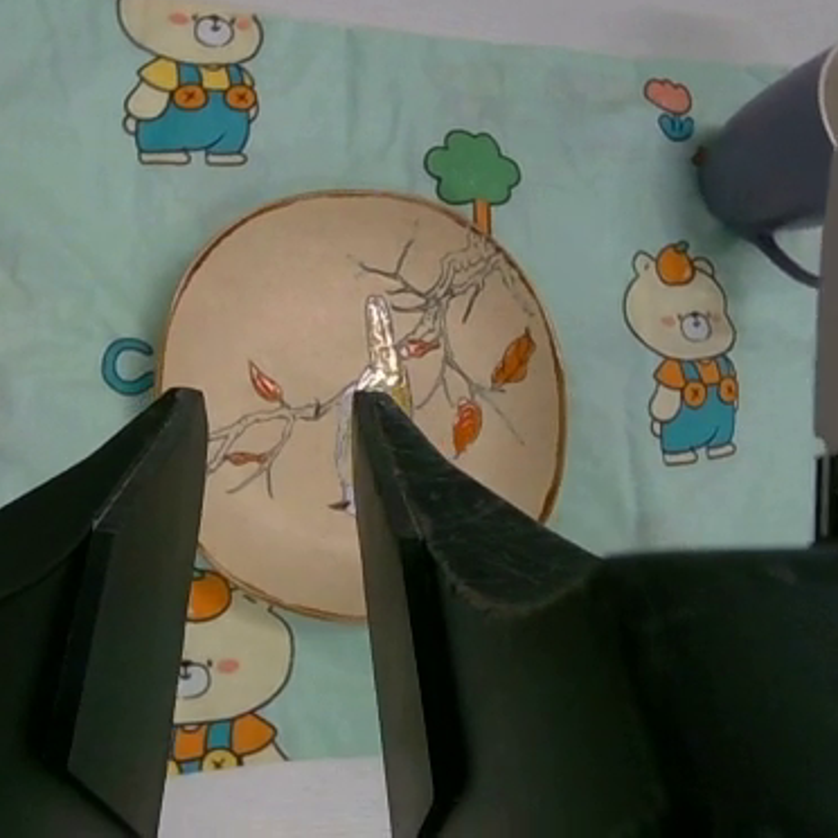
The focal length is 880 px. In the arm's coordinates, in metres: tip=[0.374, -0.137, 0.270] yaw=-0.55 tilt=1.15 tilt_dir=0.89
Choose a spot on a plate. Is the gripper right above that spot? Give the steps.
Plate: at (325, 343)
Where the gripper would land: (146, 481)
Offset right in the image ≈ 0.081 m
Offset up in the image ≈ 0.064 m
Image right, in the arm's axes = (cos(yaw), sin(yaw)) = (cos(-0.55), sin(-0.55)) = (0.853, -0.523)
Image up, in the arm's axes = (-sin(yaw), cos(yaw)) = (0.523, 0.853)
Move = offset right × image right + offset up × image up = 0.081 × (0.853, -0.523) + 0.064 × (0.523, 0.853) = (0.103, 0.012) m
New position = tip + move = (0.374, -0.137) + (0.103, 0.012) = (0.477, -0.125) m
Length of the move = √(0.103² + 0.012²) = 0.104 m
Lined up (within 0.02 m)? 0.104 ≥ 0.02, so no
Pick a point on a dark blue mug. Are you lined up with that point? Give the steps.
Dark blue mug: at (771, 156)
Where the gripper would land: (146, 481)
Offset right in the image ≈ 0.296 m
Offset up in the image ≈ 0.156 m
Image right, in the arm's axes = (cos(yaw), sin(yaw)) = (cos(-0.55), sin(-0.55)) = (0.853, -0.523)
Image up, in the arm's axes = (-sin(yaw), cos(yaw)) = (0.523, 0.853)
Move = offset right × image right + offset up × image up = 0.296 × (0.853, -0.523) + 0.156 × (0.523, 0.853) = (0.334, -0.022) m
New position = tip + move = (0.374, -0.137) + (0.334, -0.022) = (0.708, -0.159) m
Length of the move = √(0.334² + (-0.022)²) = 0.335 m
Lined up (within 0.02 m)? 0.335 ≥ 0.02, so no
